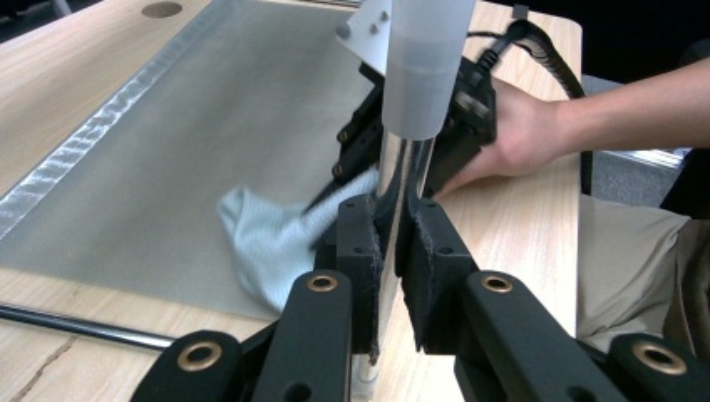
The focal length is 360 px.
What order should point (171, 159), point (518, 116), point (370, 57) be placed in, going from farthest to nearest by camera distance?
point (171, 159)
point (518, 116)
point (370, 57)

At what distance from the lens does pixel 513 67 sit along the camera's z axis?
1.366ft

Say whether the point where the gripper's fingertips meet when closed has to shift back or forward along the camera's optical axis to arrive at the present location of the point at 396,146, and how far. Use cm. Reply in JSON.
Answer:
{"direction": "back", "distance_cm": 3.5}

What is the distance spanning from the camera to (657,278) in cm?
33.1

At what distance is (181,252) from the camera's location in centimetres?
24.2

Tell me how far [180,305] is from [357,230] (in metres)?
0.178

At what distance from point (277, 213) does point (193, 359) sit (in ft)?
0.601

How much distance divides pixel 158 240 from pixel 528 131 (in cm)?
25.6

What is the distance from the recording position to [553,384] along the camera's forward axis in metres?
0.049

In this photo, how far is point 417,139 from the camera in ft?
0.248

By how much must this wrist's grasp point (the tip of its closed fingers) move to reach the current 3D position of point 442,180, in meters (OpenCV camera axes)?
(0.043, -0.020, 0.107)

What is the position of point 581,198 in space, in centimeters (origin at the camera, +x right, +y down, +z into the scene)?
(24.5, -0.3, 39.0)

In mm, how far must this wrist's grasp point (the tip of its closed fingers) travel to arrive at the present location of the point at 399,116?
47

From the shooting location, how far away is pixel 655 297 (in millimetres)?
328

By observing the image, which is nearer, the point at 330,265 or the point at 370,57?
the point at 330,265

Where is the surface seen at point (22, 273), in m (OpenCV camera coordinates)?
(-0.209, 0.046, 0.226)

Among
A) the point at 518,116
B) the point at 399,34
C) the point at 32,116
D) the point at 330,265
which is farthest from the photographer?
the point at 32,116

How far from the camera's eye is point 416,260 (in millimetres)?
88

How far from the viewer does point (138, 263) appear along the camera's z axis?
23.5 cm

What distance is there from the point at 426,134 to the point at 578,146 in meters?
0.227

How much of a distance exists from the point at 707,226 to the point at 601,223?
0.338ft

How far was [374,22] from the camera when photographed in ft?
0.576

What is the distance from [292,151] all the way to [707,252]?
385 millimetres

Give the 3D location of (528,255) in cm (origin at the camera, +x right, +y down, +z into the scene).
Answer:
(12.1, 3.8, 25.4)

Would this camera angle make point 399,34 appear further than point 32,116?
No

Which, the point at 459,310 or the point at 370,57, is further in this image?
the point at 370,57

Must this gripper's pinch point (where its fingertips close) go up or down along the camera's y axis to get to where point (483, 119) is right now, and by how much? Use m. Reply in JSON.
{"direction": "up", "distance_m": 0.050}
